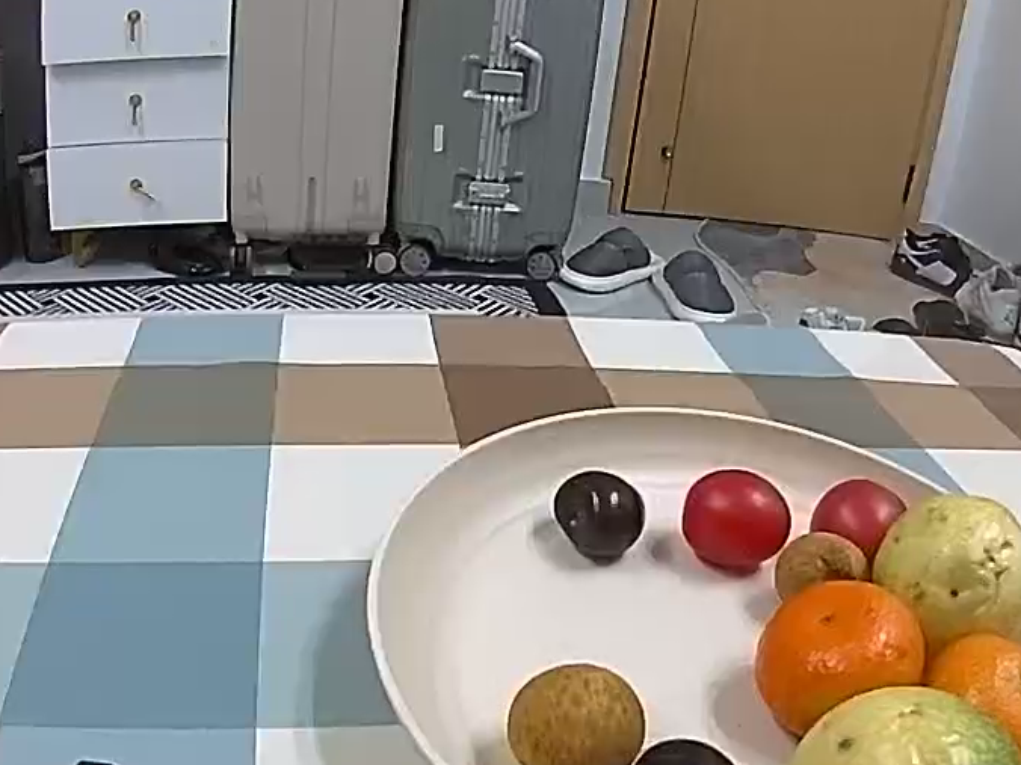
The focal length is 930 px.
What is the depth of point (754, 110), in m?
2.151
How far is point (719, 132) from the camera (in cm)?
216.7
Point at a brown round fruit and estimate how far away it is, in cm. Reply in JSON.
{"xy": [571, 718], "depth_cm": 18.7}
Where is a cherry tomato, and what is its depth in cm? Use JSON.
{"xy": [739, 521], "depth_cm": 26.1}
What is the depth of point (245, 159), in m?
1.514
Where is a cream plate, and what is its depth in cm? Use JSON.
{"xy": [479, 596], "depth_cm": 24.6}
